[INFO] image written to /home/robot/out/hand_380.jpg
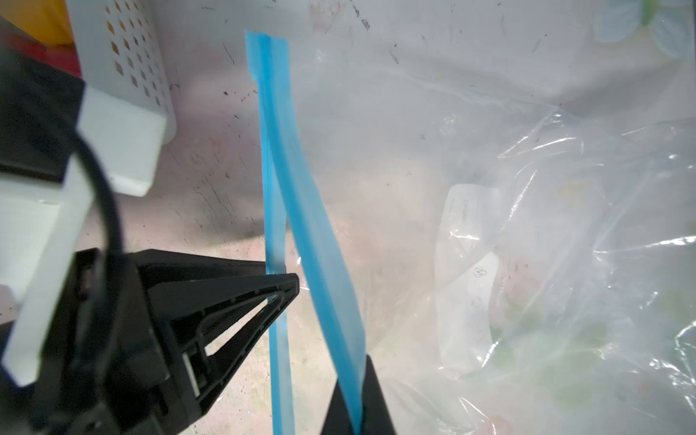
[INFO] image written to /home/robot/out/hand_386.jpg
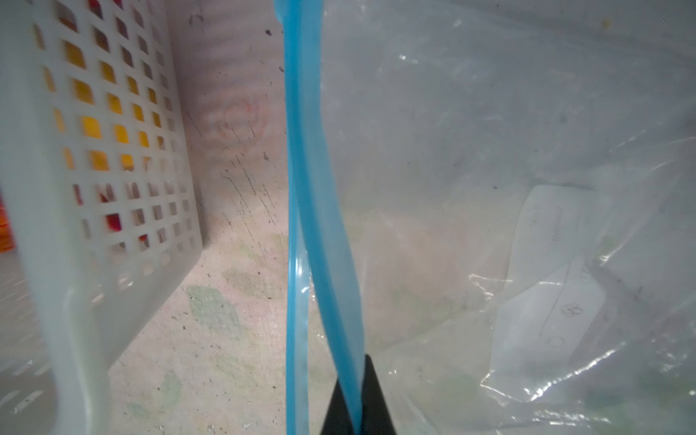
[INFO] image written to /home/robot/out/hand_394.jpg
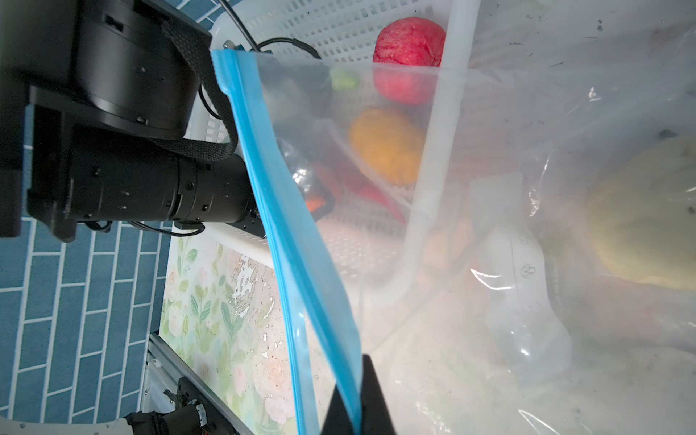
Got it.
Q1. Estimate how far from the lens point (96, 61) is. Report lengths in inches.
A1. 4.2 inches

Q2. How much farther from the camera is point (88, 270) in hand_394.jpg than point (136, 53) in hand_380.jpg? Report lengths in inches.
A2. 14.7 inches

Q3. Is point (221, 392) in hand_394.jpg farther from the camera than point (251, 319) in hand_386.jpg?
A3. yes

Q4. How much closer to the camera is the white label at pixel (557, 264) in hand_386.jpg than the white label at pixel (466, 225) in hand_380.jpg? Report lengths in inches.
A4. 2.7 inches

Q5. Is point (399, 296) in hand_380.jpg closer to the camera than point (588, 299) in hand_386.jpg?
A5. no

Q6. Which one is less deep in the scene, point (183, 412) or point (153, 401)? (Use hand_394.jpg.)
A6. point (183, 412)

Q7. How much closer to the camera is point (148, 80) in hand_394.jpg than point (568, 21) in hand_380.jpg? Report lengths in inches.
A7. 3.7 inches

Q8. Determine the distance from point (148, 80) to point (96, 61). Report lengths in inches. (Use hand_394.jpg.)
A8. 0.7 inches

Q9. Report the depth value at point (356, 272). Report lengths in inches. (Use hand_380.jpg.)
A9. 9.0 inches

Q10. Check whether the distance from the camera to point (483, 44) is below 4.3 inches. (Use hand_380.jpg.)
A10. no

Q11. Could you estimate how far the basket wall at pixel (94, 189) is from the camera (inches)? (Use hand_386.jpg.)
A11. 3.4 inches

